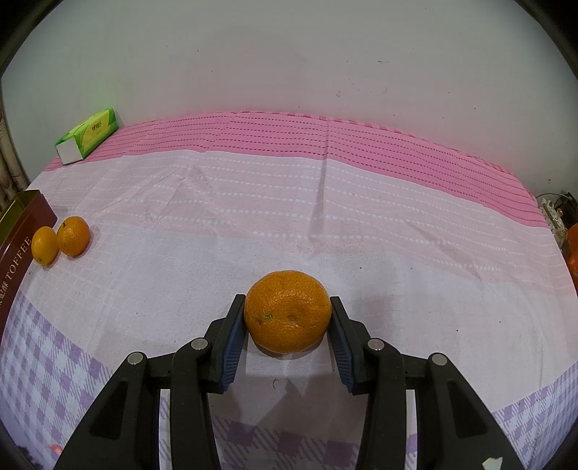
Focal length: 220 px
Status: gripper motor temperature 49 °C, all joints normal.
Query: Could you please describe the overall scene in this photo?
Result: A table with a pink-striped and purple-checked cloth stands in front of a plain pale wall. A round orange object sits between the black gripper's fingers, and two smaller orange round items lie at the left beside a dark container with lettering. A green and yellow box is near the back left, and part of some other items shows at the right edge.
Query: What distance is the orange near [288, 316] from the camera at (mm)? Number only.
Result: 93
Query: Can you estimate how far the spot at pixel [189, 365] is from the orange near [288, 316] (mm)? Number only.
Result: 47
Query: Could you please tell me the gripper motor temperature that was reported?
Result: 49 °C
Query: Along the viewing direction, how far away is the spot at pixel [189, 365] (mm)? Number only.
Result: 63
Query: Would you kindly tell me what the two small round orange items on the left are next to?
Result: A dark container with lettering
